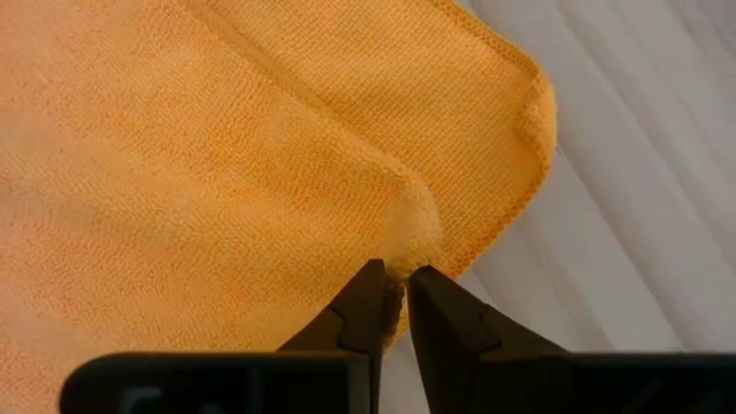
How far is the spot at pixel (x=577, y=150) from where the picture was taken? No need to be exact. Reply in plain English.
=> The distance from the camera to the spot at pixel (x=577, y=150) is 13 centimetres.
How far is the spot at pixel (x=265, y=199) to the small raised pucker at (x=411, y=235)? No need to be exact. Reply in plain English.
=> The distance from the spot at pixel (x=265, y=199) to the small raised pucker at (x=411, y=235) is 5 centimetres.
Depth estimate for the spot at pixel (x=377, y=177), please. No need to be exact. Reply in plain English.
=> In this image, the depth of the spot at pixel (x=377, y=177) is roughly 12 centimetres.
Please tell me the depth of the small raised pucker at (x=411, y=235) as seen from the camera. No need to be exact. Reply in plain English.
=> The range from the camera to the small raised pucker at (x=411, y=235) is 12 centimetres.
